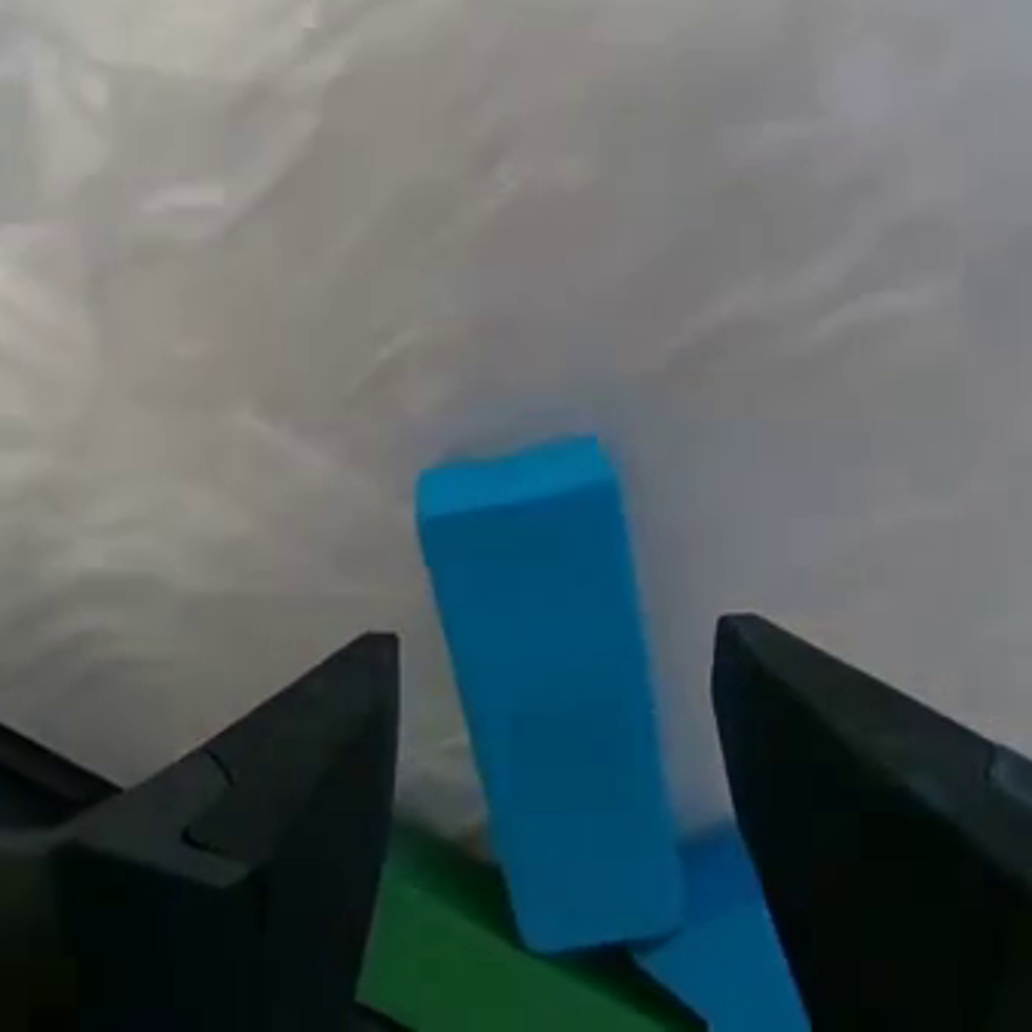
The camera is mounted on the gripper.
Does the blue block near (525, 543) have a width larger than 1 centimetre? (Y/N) Y
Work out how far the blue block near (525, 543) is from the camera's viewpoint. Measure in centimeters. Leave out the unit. 11.4
